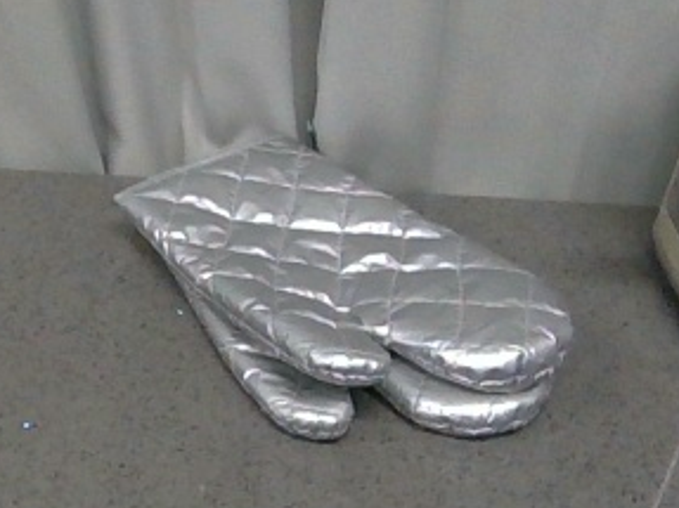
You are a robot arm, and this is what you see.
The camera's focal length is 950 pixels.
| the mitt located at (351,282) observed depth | 0.565 m |
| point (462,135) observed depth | 0.700 m |
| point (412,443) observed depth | 0.506 m |
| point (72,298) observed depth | 0.567 m |
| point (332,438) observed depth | 0.499 m |
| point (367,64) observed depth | 0.643 m |
